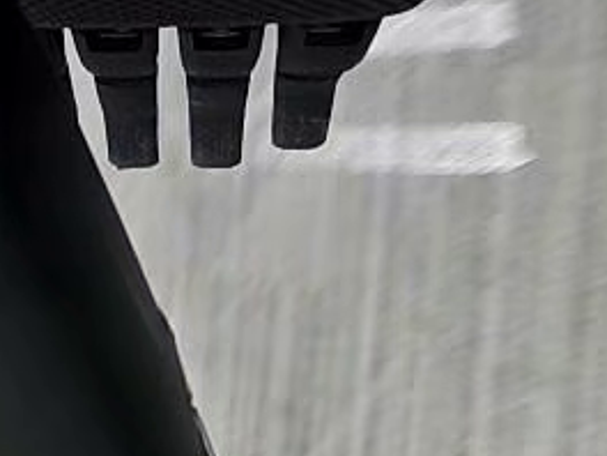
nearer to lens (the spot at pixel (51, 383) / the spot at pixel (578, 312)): The spot at pixel (51, 383)
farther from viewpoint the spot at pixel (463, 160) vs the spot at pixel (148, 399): The spot at pixel (463, 160)
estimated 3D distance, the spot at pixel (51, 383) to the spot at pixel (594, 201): 25 inches
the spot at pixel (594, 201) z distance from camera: 25 inches
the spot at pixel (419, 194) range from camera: 28 inches
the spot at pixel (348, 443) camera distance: 29 inches
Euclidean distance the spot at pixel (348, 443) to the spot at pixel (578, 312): 10 inches
